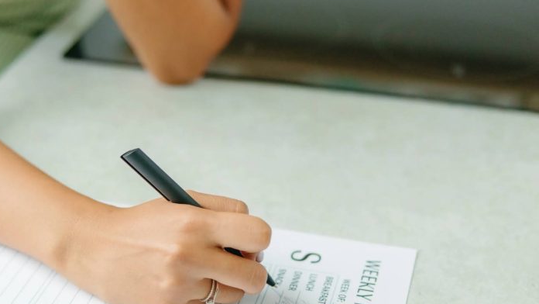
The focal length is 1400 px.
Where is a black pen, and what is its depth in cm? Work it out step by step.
Position in the image: (166, 187)
Edges: (127, 152), (274, 284)
Size in pixels = sqrt((274 - 127)^2 + (284 - 152)^2) = 198 px
Actual size ≈ 12.3 cm
Depth = focal length * actual size / size in pixels = 1400 * 12.3 / 198 = 87.0 cm
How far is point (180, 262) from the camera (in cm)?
84.4
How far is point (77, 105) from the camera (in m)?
1.114
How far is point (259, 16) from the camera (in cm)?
123.1
